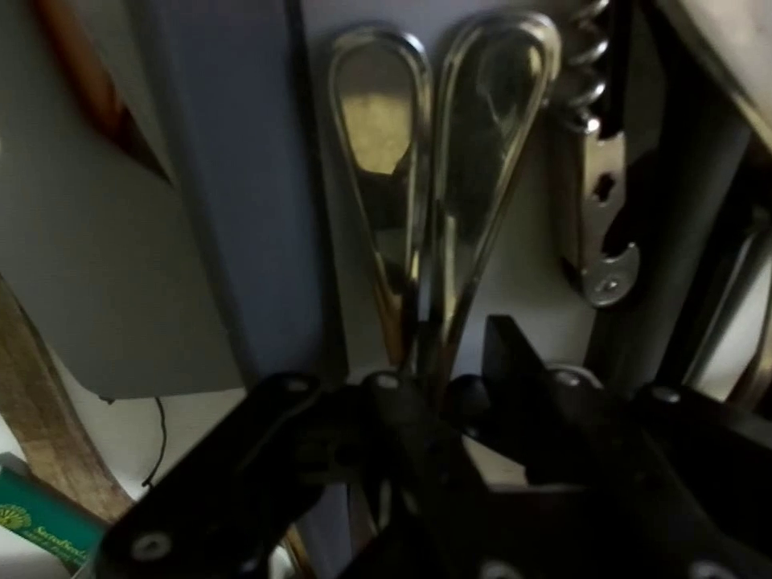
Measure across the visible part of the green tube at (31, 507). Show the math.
Physical size ≈ 2.1 cm
Edge pixels: (16, 533), (43, 487)
Size in the image = √((43 - 16)² + (533 - 487)²) = 53 px
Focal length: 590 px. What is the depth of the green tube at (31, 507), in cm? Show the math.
Depth = focal length × physical size / size in the image = 590 × 2.1 / 53 = 23.4 cm
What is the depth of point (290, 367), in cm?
15.1
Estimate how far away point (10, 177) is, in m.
0.14
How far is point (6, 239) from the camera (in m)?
0.15
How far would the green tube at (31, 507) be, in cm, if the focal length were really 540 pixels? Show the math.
Depth = focal length × physical size / size in the image = 540 × 2.1 / 53 = 21.4 cm
